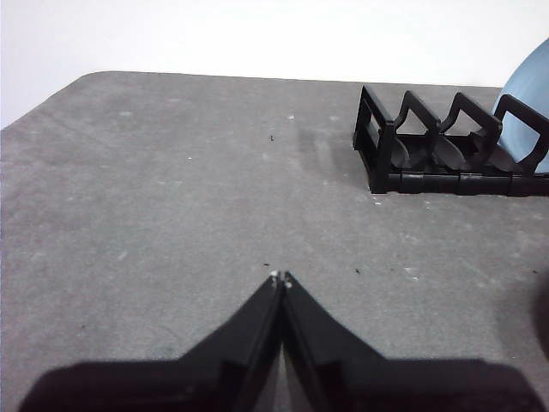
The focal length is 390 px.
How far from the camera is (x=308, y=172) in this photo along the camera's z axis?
440 mm

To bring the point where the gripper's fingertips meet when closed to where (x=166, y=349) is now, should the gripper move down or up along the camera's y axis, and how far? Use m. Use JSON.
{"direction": "down", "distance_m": 0.062}

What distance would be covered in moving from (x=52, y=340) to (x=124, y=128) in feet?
1.132

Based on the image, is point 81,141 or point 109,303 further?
point 81,141

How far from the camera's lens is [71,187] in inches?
15.44

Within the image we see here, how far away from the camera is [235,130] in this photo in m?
0.533

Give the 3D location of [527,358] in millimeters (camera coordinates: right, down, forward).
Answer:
(155, 96, 246)

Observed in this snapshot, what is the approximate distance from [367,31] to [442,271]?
55.8cm

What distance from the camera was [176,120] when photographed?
0.554 m

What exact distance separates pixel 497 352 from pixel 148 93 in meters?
0.608

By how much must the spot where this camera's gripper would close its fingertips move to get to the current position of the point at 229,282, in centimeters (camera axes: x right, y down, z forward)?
(-3.8, 3.0, 15.8)

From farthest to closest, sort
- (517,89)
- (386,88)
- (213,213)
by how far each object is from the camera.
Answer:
(386,88) → (517,89) → (213,213)

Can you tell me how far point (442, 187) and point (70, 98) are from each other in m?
0.557

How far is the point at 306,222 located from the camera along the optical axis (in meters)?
0.359

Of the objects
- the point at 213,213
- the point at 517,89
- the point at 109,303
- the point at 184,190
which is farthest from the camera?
the point at 517,89

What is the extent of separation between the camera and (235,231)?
1.129 ft

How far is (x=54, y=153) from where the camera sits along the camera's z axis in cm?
45.5

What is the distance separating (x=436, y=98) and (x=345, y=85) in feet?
0.534

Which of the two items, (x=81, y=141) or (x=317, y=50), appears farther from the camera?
(x=317, y=50)

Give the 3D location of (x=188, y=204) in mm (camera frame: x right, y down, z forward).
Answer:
(-89, -2, 375)

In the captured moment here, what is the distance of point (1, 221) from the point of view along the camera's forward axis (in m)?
0.342

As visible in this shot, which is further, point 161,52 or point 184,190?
point 161,52

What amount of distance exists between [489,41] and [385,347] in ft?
2.292

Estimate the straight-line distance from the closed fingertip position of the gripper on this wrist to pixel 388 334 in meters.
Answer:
0.155

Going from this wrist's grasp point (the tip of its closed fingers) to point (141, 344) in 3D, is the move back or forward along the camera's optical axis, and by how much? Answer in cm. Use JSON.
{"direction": "forward", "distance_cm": 11.1}

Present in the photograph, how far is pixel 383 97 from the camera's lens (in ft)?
2.249

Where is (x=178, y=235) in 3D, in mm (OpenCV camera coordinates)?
(-87, 25, 335)
